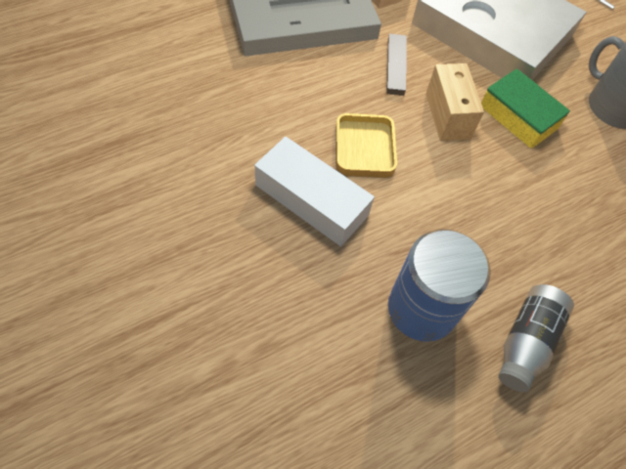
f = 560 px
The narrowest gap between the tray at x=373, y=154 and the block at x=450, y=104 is 2.3 inches.
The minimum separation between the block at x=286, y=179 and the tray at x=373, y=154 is 1.0 inches.
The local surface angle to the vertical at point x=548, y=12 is 90°.
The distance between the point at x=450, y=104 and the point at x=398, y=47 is 5.8 inches.
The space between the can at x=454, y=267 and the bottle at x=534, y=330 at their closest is 1.9 inches.
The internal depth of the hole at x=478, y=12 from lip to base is 0.3 inches.
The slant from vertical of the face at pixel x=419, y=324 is 0°.
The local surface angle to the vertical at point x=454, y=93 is 90°.
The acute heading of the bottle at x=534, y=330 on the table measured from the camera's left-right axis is 58°.
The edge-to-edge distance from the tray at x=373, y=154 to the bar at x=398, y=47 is 2.0 inches.
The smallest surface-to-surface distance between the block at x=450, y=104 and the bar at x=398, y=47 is 1.1 inches.
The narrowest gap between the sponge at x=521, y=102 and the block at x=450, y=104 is 1.0 inches.
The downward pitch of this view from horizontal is 61°.
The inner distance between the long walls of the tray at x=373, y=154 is 2.6 inches.
